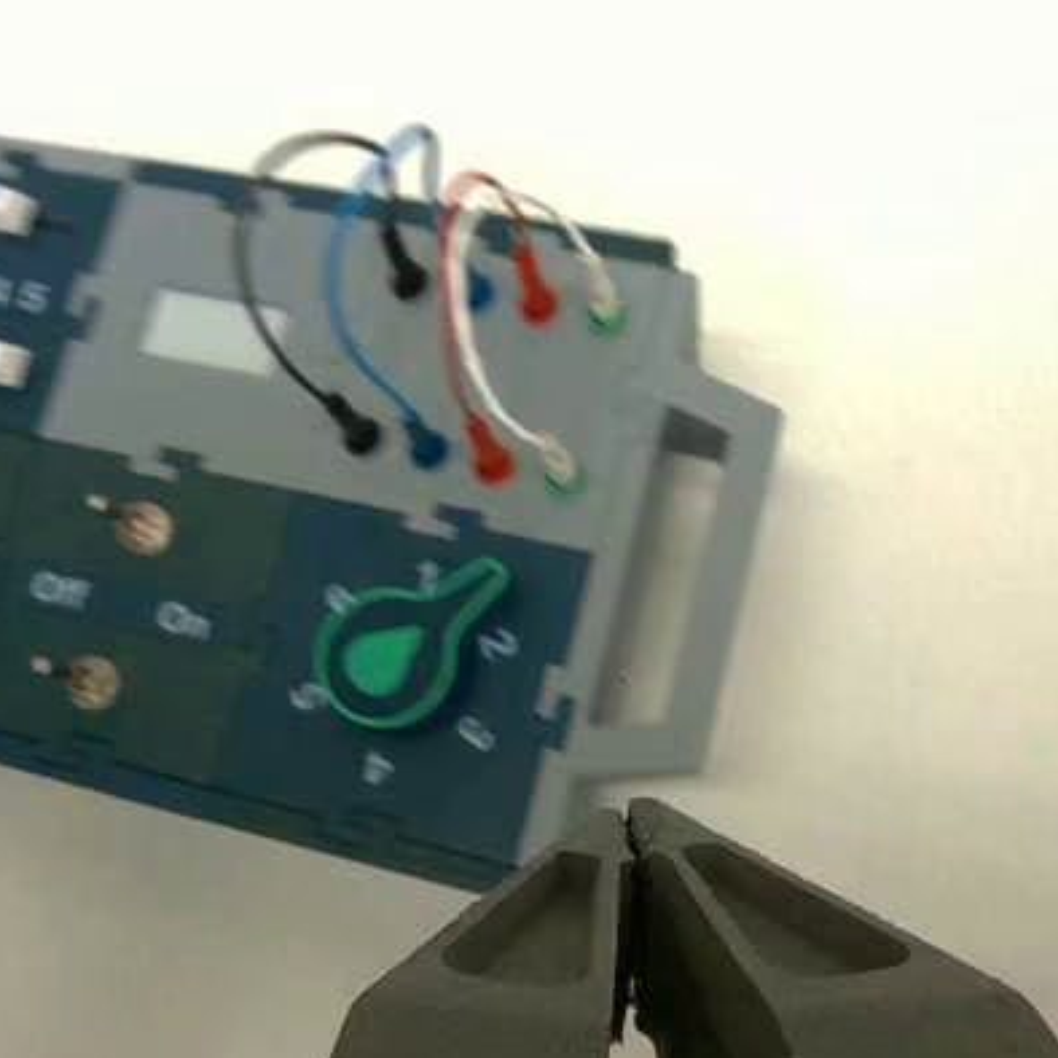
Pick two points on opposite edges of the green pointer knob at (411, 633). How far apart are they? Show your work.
Actual size ≈ 3.8 cm
Opposite edges: (349, 599), (457, 659)
Size in the image = √((457 - 349)² + (659 - 599)²) = 124 px
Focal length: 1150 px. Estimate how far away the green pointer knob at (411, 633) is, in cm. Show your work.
Depth = focal length · actual size / size in the image = 1150 · 3.8 / 124 = 35.2 cm
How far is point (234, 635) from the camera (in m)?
0.369
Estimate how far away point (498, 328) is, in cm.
37.8
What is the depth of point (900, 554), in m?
0.433
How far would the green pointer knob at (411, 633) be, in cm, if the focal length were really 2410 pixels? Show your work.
Depth = focal length · actual size / size in the image = 2410 · 3.8 / 124 = 73.9 cm
